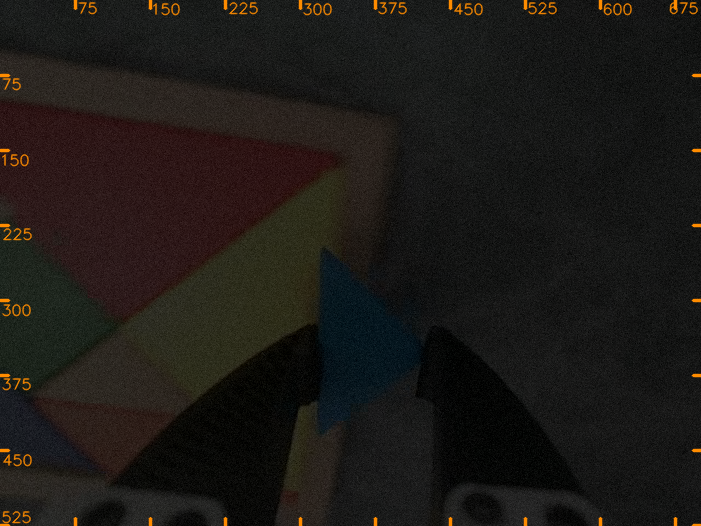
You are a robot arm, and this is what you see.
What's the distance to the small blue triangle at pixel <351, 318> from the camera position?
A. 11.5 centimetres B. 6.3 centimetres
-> A
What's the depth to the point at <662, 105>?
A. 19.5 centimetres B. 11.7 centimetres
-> B
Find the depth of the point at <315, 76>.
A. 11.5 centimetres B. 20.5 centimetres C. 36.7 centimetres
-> A
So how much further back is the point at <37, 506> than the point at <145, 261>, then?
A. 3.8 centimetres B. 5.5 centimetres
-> A
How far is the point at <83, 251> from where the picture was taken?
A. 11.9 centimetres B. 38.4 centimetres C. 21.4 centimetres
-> A
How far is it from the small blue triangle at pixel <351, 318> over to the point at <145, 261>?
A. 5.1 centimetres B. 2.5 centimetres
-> A
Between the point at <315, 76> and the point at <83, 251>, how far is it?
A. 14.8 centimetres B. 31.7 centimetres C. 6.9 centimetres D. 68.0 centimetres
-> C
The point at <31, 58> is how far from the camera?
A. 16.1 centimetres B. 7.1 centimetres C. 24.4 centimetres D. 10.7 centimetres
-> D
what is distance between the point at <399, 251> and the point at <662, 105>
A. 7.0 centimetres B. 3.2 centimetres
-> A
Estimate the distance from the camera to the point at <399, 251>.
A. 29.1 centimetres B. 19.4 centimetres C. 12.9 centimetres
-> C
